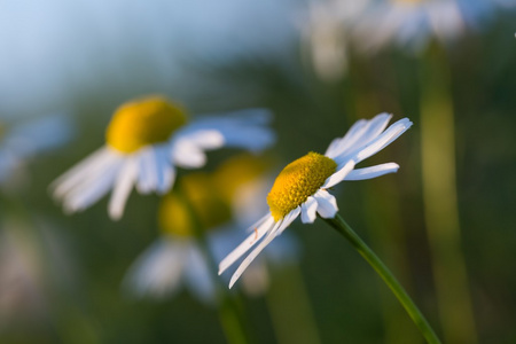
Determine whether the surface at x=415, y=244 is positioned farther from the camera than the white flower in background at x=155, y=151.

yep

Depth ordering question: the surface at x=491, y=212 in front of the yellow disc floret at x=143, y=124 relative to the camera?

nope

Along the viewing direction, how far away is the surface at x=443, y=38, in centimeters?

12.9

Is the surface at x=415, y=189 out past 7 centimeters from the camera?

yep

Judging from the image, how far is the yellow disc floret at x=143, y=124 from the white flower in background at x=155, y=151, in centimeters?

0.4

